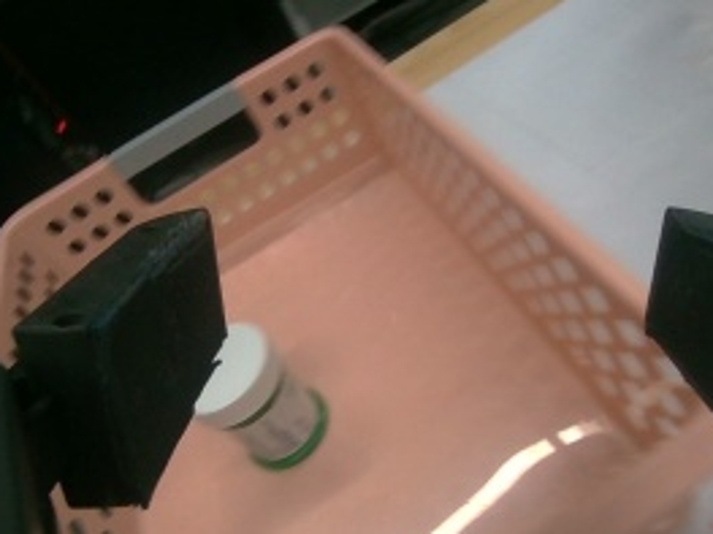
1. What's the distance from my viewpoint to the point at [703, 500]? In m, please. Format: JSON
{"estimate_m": 0.176}
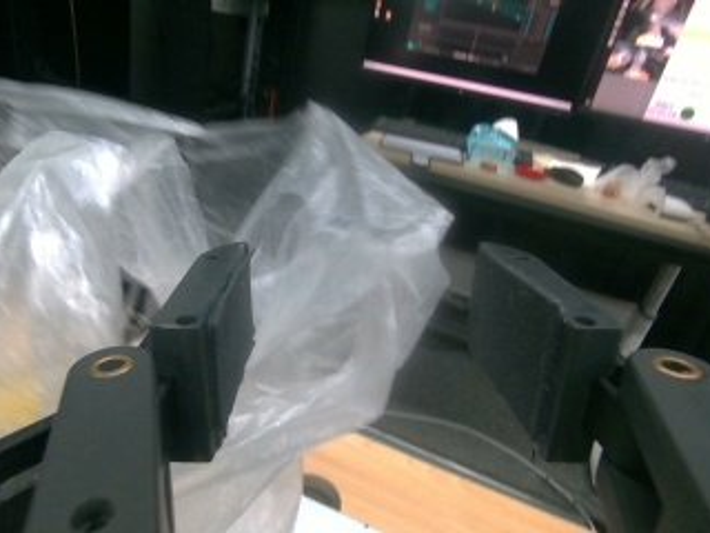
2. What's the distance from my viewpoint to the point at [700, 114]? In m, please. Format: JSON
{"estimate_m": 1.200}
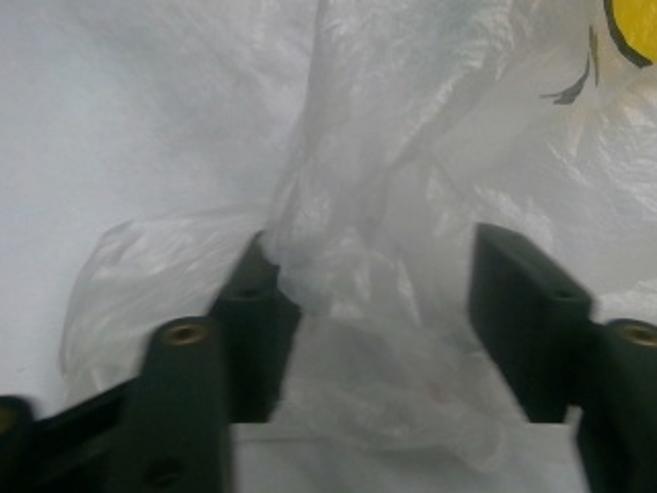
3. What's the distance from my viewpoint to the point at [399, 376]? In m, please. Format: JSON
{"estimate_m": 0.113}
